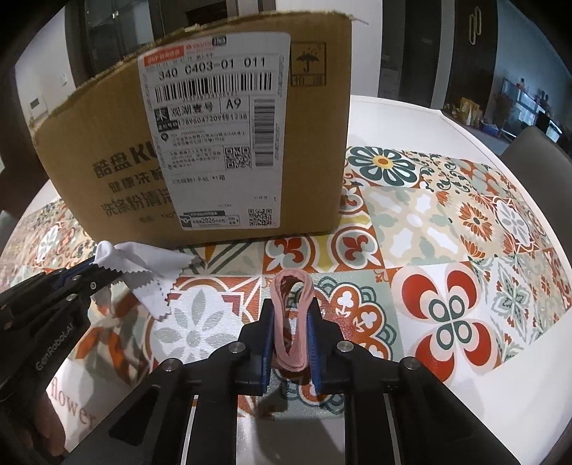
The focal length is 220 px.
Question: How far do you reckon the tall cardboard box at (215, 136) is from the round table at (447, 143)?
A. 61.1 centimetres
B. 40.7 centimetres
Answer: B. 40.7 centimetres

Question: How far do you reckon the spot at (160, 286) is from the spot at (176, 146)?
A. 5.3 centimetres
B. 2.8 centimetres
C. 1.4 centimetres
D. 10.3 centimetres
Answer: D. 10.3 centimetres

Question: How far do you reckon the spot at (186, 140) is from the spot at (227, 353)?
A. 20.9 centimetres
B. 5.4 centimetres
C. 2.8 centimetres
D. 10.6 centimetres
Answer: D. 10.6 centimetres

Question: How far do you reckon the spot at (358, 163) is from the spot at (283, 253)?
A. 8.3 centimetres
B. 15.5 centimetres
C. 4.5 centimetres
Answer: B. 15.5 centimetres

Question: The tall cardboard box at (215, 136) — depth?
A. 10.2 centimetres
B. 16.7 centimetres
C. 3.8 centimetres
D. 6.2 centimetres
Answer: A. 10.2 centimetres

